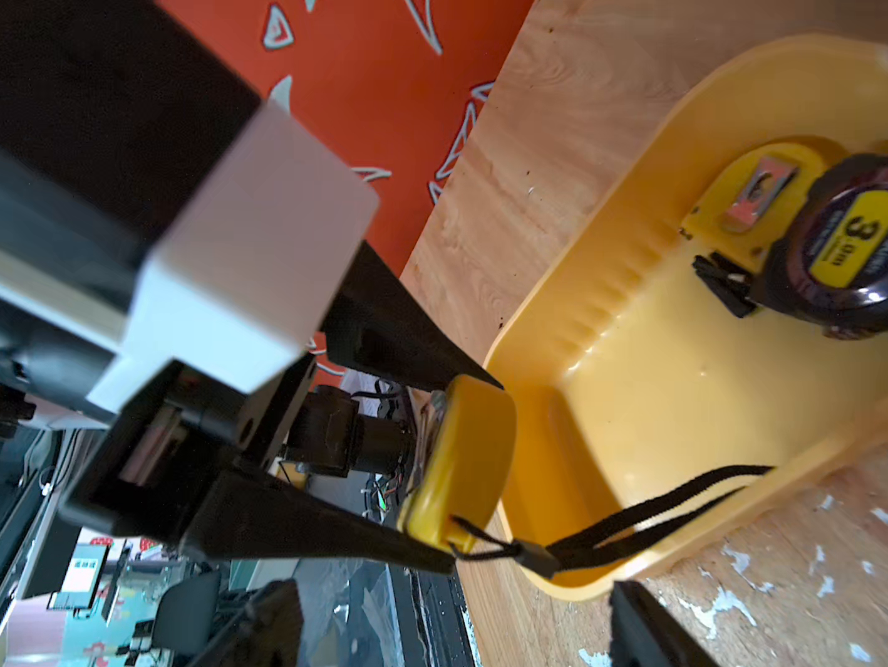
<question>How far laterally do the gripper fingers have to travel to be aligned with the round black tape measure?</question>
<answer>151 millimeters right, roughly.</answer>
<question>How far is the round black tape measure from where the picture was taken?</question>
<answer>That's 156 millimeters.</answer>
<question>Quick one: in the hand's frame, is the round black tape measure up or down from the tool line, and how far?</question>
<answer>Approximately 51 millimeters up.</answer>
